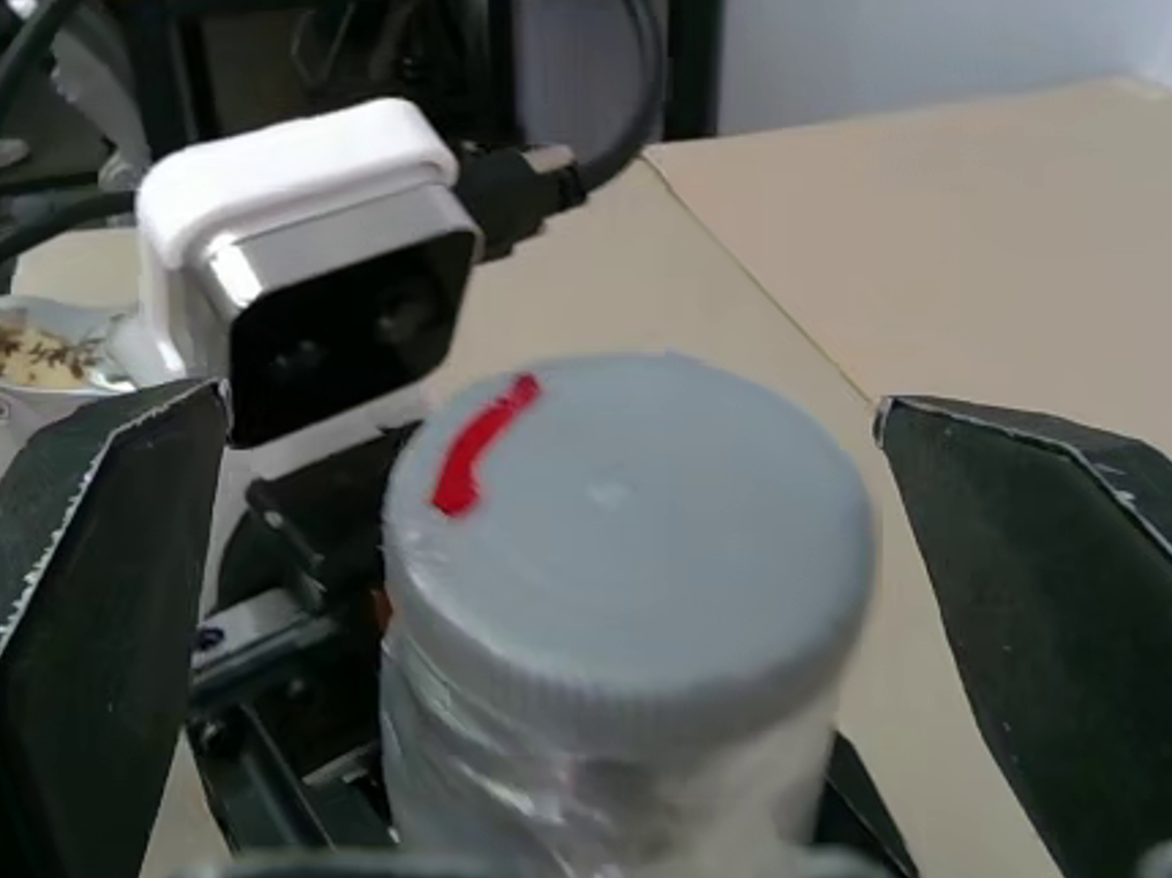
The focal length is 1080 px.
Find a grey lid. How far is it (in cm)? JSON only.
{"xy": [650, 584], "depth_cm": 8.9}
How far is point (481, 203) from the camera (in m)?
0.168
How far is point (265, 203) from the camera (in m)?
0.147
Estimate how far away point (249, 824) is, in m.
0.159
